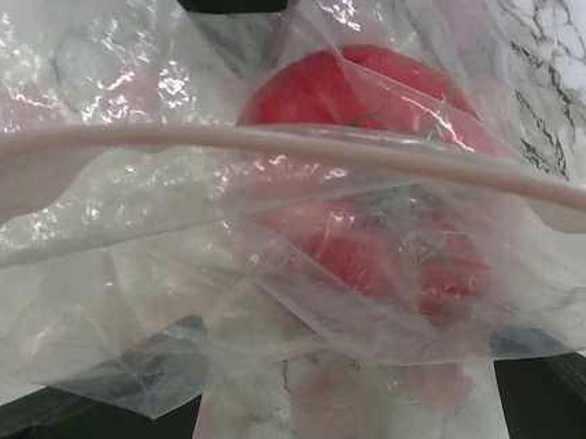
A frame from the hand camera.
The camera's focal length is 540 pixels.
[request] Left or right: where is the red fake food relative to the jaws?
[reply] right
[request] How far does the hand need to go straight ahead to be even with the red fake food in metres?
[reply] 0.039 metres
